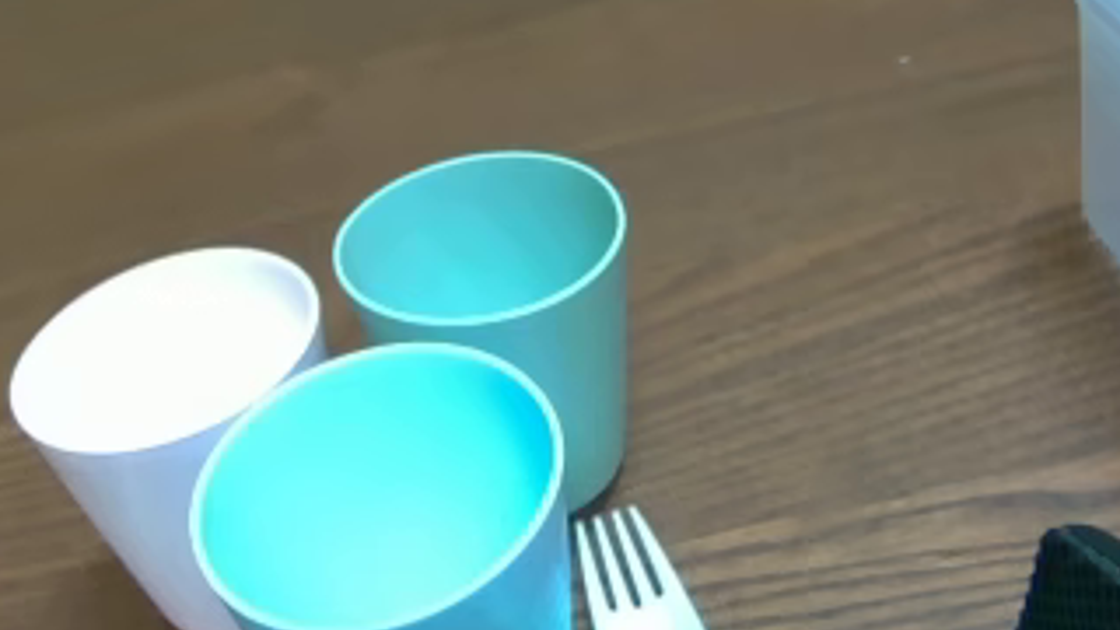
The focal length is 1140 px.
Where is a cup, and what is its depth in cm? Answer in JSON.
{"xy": [159, 355], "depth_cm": 30.2}
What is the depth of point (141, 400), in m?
0.298
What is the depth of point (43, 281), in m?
0.474
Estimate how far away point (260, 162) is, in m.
0.528
